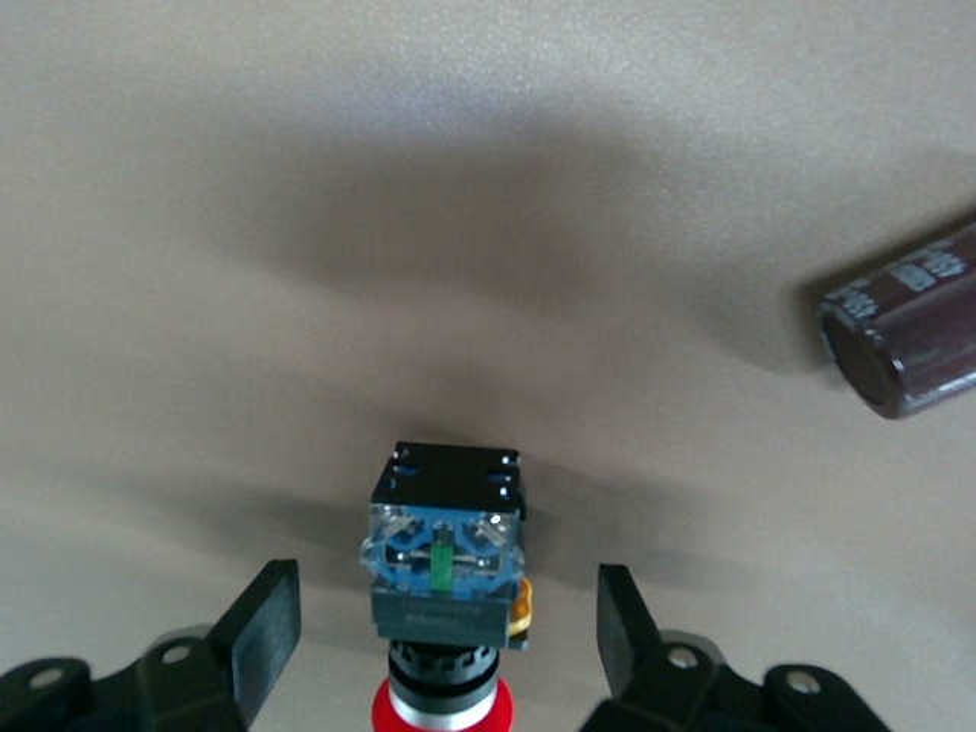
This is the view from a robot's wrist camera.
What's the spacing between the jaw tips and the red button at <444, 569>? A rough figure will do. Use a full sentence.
The separation between the fingertips and the red button at <444, 569> measures 3 centimeters.
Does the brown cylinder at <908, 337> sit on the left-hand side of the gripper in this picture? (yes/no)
no
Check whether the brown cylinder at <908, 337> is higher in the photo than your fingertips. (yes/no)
Yes.
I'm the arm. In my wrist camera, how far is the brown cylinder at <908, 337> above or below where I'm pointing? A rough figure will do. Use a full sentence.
Viewed through the wrist-mounted camera, the brown cylinder at <908, 337> is displaced vertically from the gripper's boresight by 7 centimeters up.
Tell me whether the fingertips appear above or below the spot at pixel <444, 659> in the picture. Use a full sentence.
In the picture, the fingertips are above the spot at pixel <444, 659>.
